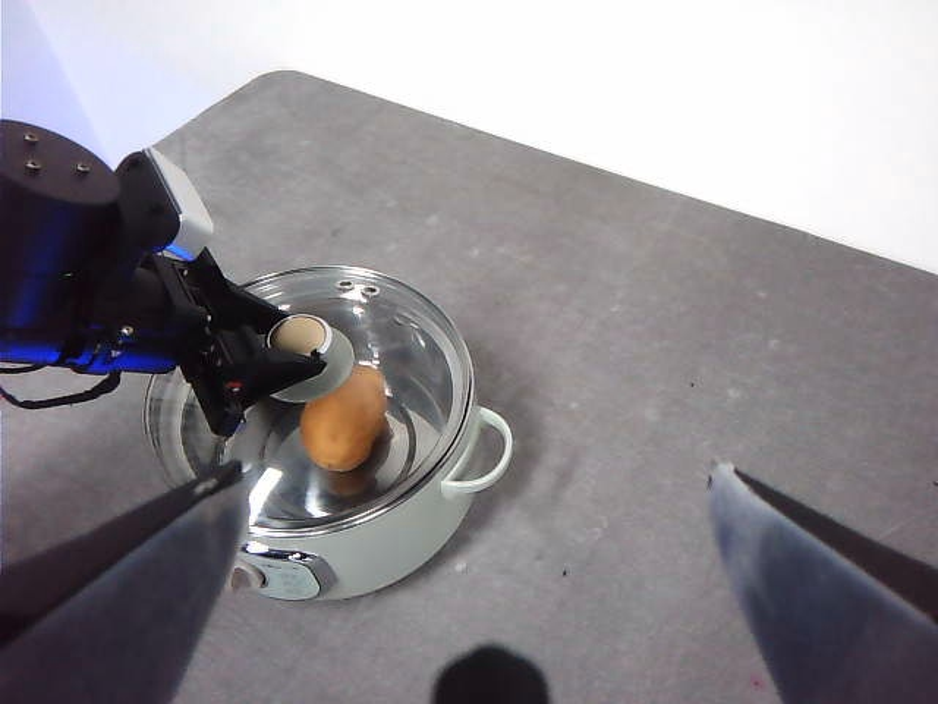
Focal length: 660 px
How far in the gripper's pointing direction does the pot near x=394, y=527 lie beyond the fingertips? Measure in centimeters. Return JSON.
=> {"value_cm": 26.8}
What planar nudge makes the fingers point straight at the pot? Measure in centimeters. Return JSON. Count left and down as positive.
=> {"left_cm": 5.9, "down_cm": 20.8}
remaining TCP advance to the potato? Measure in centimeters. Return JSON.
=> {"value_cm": 35.4}
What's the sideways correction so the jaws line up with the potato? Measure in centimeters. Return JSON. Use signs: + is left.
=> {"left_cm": 10.6}
